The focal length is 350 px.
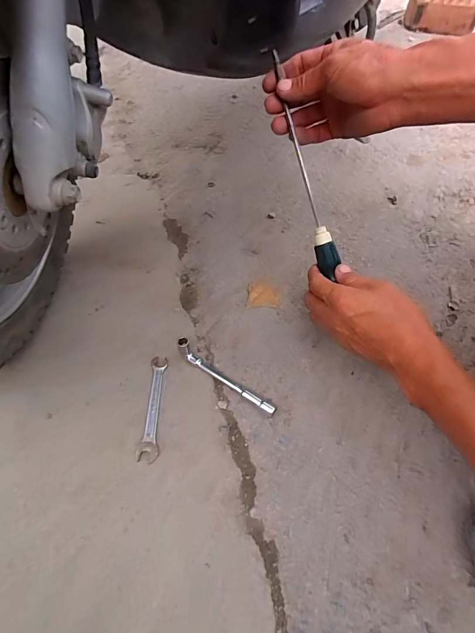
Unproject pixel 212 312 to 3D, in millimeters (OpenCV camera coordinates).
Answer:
(-33, -5, 459)

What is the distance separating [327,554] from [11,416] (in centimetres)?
34.2

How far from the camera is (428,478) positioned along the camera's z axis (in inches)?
14.06

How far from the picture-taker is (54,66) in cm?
25.5

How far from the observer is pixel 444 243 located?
59.7 centimetres

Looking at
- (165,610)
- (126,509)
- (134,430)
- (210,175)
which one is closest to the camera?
(165,610)

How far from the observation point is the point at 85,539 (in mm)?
308

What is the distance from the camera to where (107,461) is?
347mm

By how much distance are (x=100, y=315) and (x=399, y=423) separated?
15.23 inches

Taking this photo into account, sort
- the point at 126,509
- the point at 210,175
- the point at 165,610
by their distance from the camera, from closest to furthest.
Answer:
the point at 165,610
the point at 126,509
the point at 210,175

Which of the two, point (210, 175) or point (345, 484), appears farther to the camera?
point (210, 175)

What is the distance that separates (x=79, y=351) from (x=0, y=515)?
175mm

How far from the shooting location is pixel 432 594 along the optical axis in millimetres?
295

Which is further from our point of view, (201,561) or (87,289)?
(87,289)

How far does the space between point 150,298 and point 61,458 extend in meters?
0.221

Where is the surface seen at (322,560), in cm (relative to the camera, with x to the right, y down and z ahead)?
(7.5, 21.7, 30.7)

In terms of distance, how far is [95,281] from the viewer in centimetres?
48.2

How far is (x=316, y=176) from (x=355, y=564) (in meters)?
0.616

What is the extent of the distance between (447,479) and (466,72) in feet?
1.247

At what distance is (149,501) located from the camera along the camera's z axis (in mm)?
329

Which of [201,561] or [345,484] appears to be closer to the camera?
[201,561]

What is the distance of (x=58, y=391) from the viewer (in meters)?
0.388

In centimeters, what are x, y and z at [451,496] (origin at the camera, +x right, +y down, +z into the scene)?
(21.6, 18.2, 34.8)
